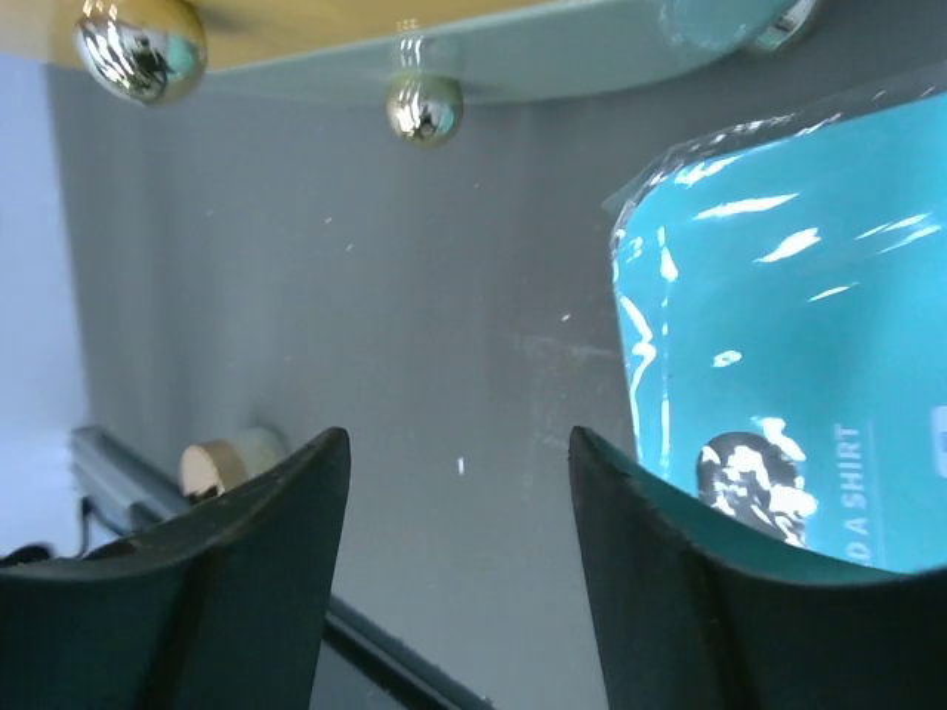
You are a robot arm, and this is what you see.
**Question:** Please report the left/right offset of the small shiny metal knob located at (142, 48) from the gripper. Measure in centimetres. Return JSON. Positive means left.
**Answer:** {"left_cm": 5.9}

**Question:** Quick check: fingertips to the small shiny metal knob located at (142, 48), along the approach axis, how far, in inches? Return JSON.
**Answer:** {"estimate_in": 1.4}

